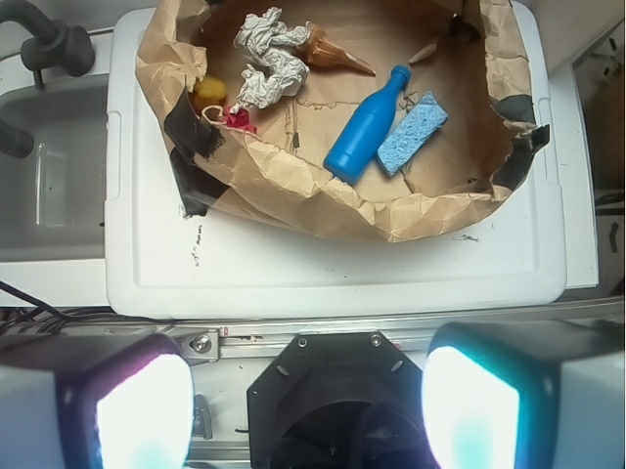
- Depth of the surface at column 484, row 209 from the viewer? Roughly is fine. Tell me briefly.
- About 7 inches from the camera.
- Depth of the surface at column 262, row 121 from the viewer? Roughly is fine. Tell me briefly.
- About 11 inches from the camera.
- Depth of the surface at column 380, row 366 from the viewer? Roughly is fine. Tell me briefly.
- About 10 inches from the camera.
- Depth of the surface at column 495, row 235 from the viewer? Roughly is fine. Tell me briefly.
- About 11 inches from the camera.
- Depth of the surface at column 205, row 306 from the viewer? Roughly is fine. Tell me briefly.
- About 11 inches from the camera.
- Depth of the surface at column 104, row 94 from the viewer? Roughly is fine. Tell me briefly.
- About 12 inches from the camera.
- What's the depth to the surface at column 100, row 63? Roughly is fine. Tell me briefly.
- Close to 12 inches.
